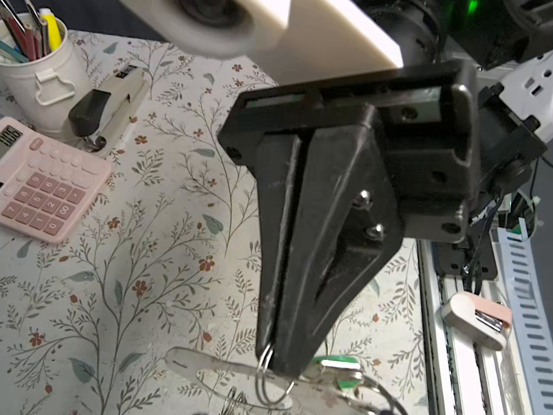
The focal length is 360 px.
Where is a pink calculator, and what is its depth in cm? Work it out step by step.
Pixel: (19, 178)
Edge pixels: (3, 224), (43, 135)
Apparent size = √((43 − 3)² + (224 − 135)²) = 98 px
Real size ≈ 11.8 cm
Distance = focal length × real size ÷ apparent size = 360 × 11.8 ÷ 98 = 43.3 cm
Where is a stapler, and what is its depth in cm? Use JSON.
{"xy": [100, 114], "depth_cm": 45.5}
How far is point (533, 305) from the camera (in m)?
0.41
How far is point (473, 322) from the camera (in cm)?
37.0
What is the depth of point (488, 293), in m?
0.41
